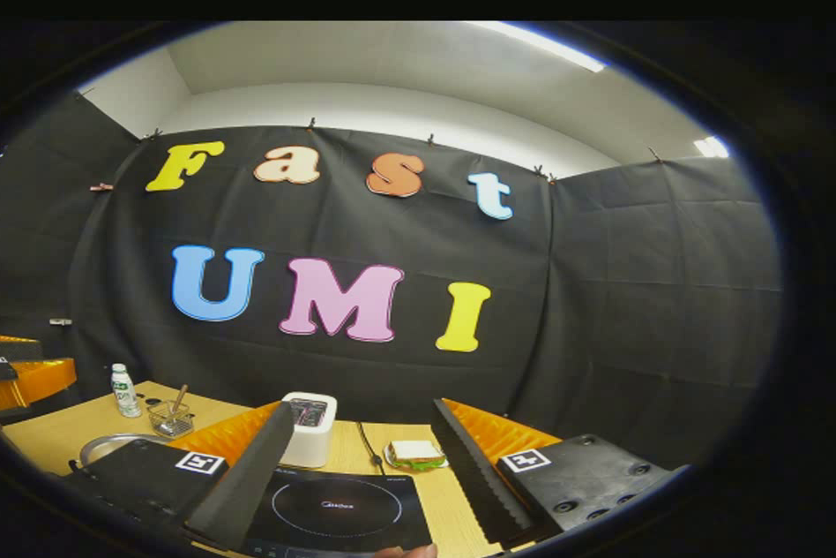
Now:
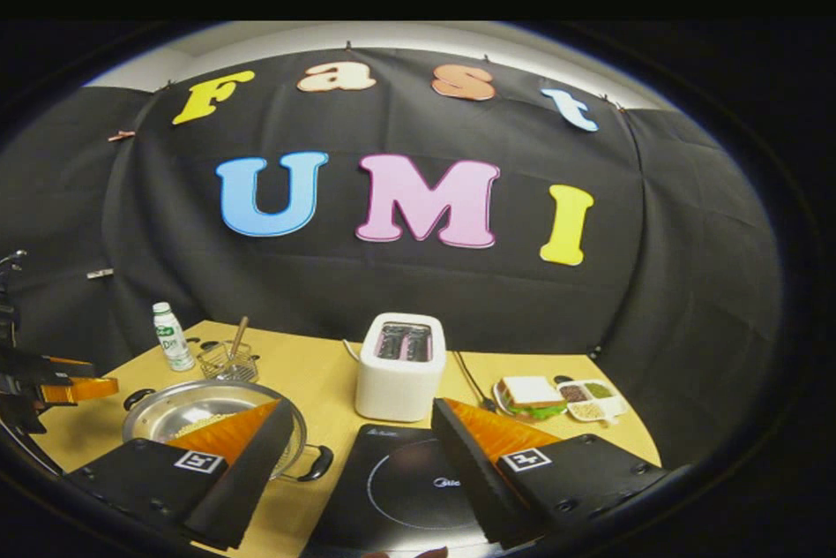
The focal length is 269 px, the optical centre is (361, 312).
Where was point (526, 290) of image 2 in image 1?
[425, 374]
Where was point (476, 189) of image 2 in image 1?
[381, 292]
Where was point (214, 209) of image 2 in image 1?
[166, 289]
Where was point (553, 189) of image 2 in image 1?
[452, 287]
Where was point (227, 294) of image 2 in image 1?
[169, 363]
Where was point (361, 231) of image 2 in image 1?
[283, 325]
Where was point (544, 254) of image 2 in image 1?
[440, 344]
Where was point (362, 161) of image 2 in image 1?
[291, 263]
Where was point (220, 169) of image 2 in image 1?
[175, 252]
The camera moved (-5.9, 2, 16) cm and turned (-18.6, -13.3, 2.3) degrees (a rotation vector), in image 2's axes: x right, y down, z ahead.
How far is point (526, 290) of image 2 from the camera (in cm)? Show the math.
Same point in image 1: (425, 374)
Lens distortion: too large to triangulate
Estimated depth ≈ 64.8 cm
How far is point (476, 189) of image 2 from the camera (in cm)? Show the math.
Same point in image 1: (381, 292)
Lens distortion: too large to triangulate
Estimated depth ≈ 56.6 cm
